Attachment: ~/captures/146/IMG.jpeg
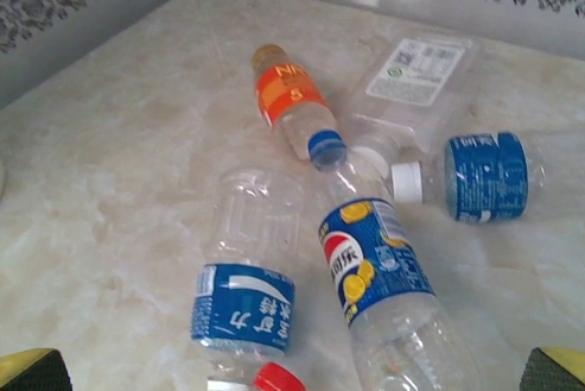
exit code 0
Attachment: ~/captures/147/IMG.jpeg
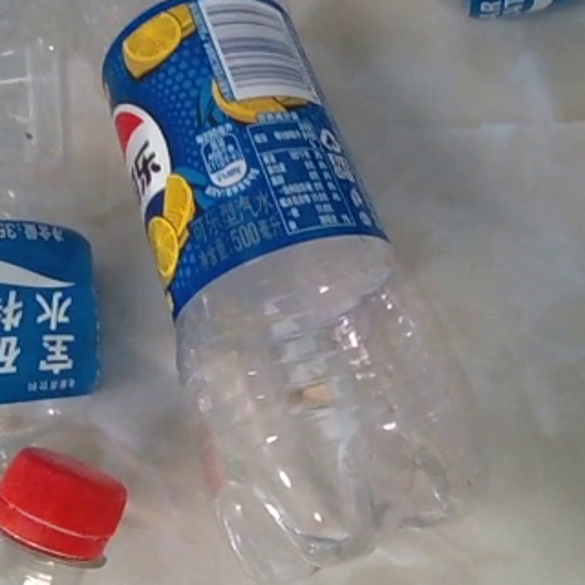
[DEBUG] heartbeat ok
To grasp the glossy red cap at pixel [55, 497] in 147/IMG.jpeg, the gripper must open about 0.029m.
